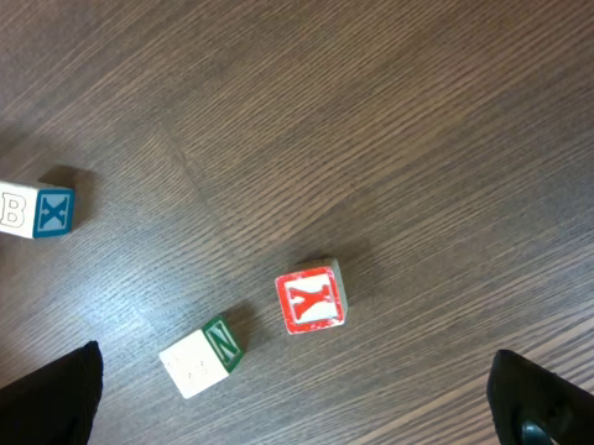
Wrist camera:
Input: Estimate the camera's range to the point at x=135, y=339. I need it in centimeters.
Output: Approx. 25.3 centimeters
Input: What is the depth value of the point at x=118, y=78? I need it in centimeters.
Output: Approx. 24.3 centimeters
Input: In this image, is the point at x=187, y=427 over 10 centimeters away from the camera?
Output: Yes
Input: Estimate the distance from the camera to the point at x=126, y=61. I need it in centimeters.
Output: Approx. 24.1 centimeters
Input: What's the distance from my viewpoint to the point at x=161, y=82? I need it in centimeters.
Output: Approx. 23.8 centimeters
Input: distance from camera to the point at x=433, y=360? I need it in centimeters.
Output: Approx. 22.0 centimeters
